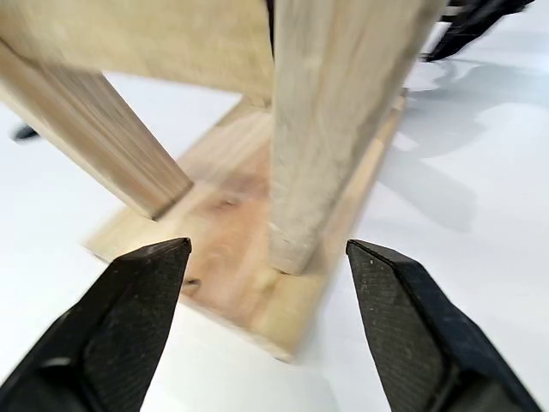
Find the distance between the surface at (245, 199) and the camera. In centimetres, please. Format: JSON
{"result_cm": 18.4}
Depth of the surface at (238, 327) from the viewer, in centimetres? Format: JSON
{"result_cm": 13.4}
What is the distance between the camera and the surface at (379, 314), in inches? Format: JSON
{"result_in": 2.9}
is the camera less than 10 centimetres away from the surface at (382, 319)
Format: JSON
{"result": true}
